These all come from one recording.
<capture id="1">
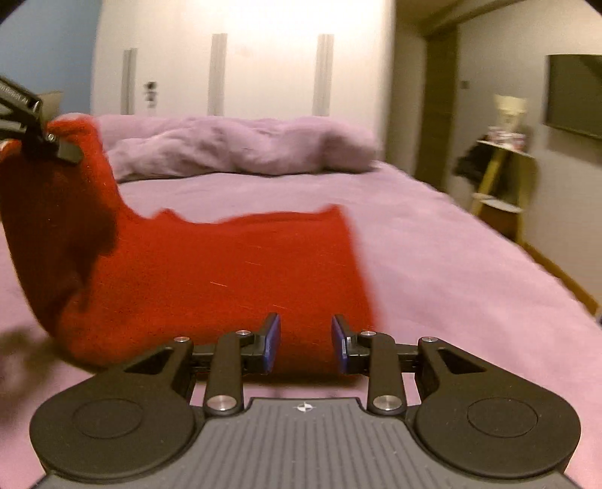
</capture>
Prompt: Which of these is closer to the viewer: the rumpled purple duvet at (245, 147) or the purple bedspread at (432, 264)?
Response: The purple bedspread.

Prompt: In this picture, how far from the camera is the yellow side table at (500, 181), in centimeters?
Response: Around 168.8 centimeters.

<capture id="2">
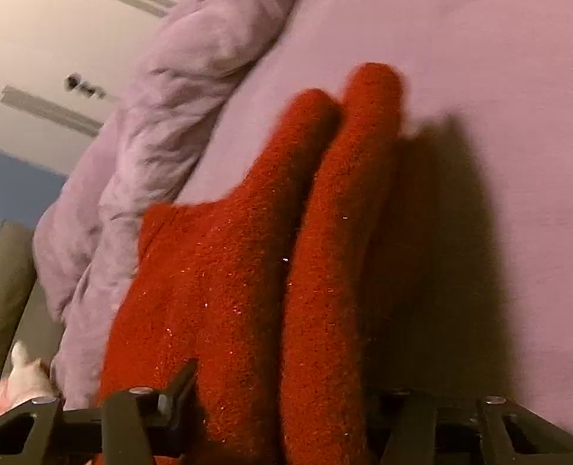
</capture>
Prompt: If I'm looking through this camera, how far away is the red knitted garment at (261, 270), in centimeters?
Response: Around 11.2 centimeters.

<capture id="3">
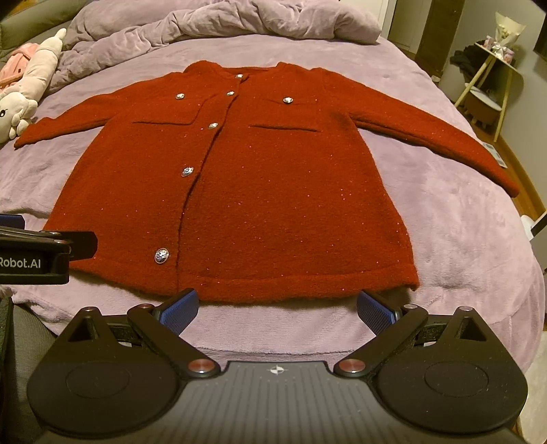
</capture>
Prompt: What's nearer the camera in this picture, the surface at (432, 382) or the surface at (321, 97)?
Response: The surface at (432, 382).

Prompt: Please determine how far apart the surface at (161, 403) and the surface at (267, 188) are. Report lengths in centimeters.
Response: Around 27.2 centimeters.

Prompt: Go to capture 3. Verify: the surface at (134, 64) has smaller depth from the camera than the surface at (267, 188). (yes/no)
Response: No.

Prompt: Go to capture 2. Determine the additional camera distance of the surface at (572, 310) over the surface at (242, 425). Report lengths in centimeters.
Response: Around 2.0 centimeters.

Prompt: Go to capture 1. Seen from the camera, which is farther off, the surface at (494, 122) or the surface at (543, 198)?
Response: The surface at (494, 122).

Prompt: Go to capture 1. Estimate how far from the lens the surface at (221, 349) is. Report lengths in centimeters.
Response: Around 8.4 centimeters.

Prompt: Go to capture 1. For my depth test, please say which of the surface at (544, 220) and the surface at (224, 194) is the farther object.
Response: The surface at (544, 220).

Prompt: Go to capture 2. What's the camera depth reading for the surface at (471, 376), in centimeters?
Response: Around 13.9 centimeters.

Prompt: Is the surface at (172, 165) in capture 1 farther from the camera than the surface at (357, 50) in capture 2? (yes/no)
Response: Yes.

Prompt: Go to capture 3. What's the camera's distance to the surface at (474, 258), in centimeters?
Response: Around 26.4 centimeters.

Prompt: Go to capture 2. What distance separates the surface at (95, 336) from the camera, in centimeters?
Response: Around 86.6 centimeters.

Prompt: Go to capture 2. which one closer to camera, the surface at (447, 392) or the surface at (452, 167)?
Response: The surface at (447, 392).

